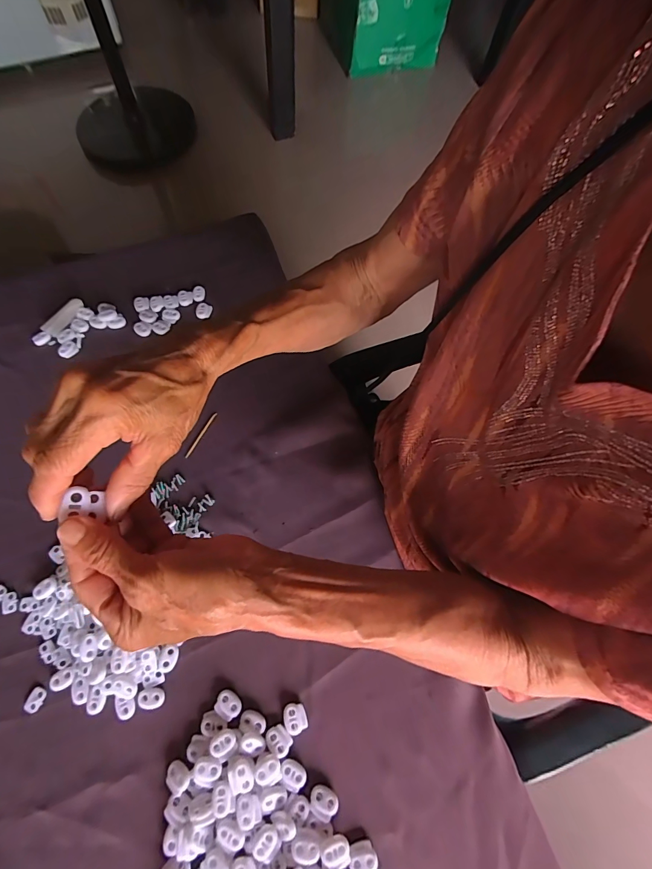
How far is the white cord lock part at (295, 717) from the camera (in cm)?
33.0
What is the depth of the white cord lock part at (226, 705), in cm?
33.2
